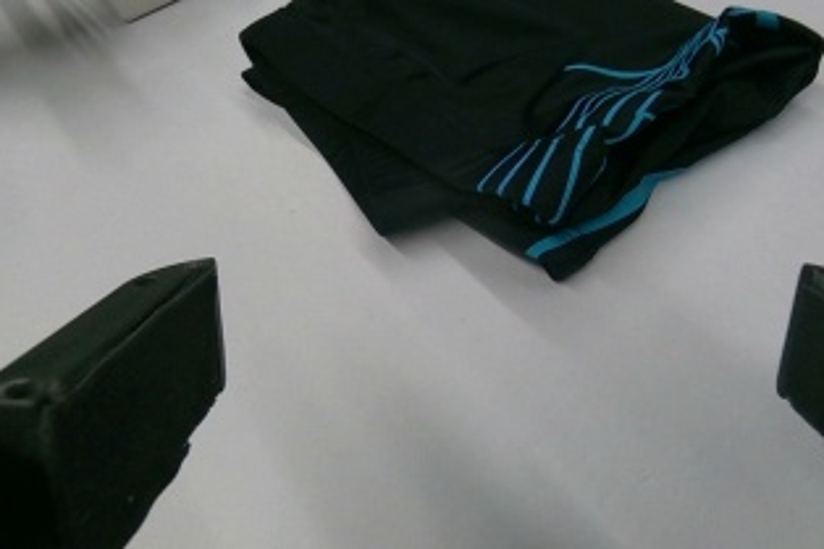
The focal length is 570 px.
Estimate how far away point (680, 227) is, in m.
0.196
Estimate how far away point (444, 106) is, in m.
0.228
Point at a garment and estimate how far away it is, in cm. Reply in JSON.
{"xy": [505, 90], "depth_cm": 23.3}
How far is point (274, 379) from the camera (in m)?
0.183
